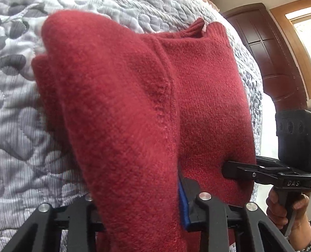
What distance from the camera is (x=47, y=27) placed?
0.216ft

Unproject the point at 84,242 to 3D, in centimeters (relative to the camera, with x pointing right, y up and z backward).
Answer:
(-2.7, -4.6, -4.5)

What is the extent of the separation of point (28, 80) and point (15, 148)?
0.178ft

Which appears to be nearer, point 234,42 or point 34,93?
point 34,93

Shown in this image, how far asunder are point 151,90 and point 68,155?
3.28 inches

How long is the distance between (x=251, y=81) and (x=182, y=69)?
13.77 inches

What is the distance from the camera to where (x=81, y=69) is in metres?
0.07

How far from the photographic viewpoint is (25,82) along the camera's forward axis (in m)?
0.09

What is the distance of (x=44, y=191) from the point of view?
9.5cm

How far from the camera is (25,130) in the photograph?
9.1 centimetres

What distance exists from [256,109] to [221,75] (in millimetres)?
384

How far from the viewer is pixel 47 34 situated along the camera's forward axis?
2.63 inches

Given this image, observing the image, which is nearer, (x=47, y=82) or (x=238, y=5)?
(x=47, y=82)

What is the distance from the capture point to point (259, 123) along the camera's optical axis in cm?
48.1

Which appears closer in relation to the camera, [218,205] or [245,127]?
[218,205]

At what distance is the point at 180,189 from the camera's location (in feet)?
0.29

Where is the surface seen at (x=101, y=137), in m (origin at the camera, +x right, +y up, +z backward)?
(-0.024, -0.005, -0.069)
